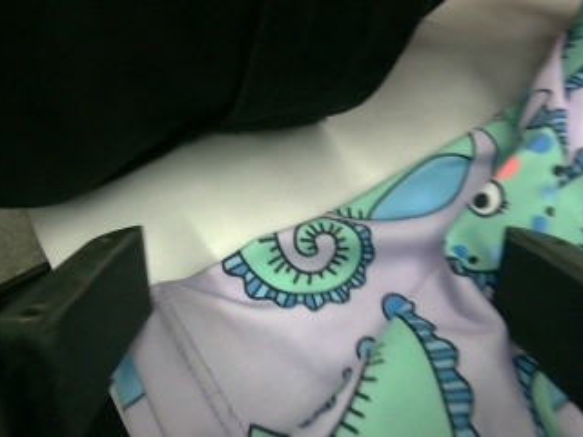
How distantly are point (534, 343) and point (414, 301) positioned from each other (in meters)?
0.03

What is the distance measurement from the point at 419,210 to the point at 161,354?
2.89 inches

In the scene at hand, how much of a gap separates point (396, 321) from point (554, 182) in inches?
2.12

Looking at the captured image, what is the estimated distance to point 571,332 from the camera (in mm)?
67

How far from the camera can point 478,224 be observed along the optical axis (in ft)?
0.32

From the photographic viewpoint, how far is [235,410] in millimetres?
85

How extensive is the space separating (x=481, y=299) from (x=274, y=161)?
71 mm

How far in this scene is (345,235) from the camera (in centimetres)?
10.1

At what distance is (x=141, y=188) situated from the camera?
0.12 m

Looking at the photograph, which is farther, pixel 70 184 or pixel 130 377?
pixel 70 184

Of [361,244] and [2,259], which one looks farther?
[2,259]

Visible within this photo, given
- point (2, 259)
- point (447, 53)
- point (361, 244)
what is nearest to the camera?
point (361, 244)

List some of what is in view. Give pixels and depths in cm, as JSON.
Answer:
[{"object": "cloth", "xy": [328, 355], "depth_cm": 9.0}, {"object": "dark sleeve", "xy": [126, 82], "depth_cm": 8.9}]

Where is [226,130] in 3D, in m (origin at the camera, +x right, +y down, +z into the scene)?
(-0.021, -0.029, 0.128)

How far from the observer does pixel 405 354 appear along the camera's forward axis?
3.31 inches

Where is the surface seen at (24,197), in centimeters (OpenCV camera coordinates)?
(-7.0, -0.6, 10.2)

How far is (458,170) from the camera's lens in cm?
11.4

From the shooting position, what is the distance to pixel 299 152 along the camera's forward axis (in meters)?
0.13
